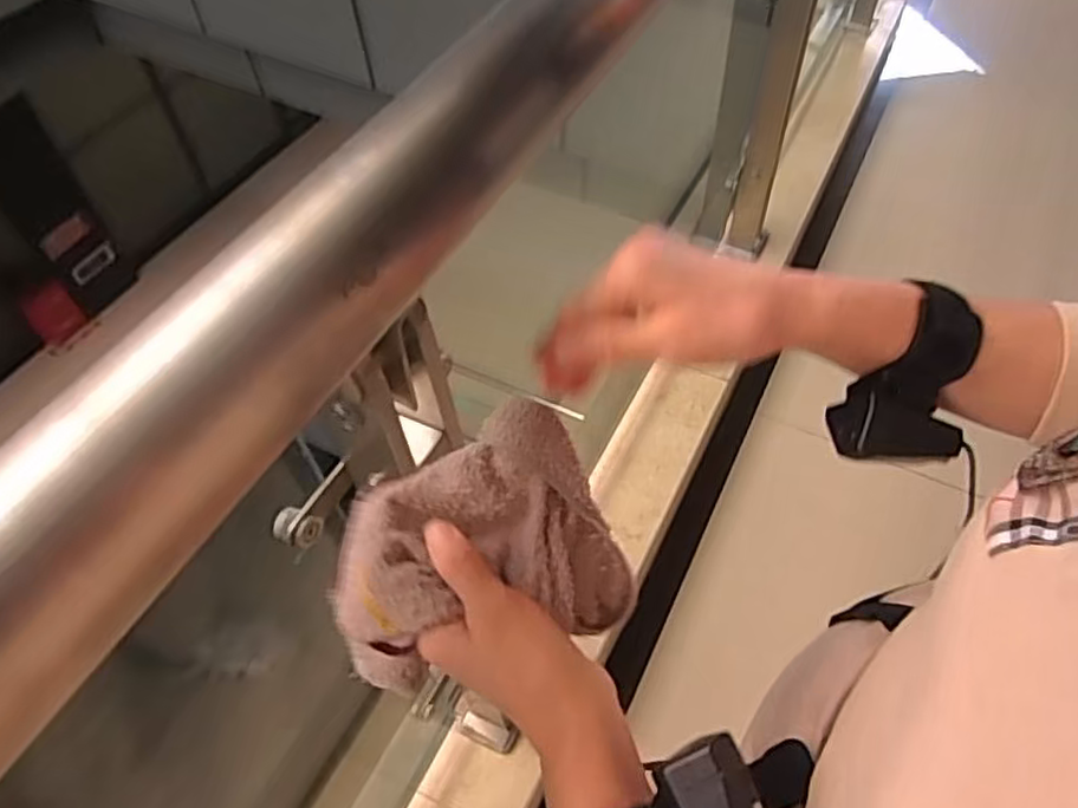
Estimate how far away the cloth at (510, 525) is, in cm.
39.4
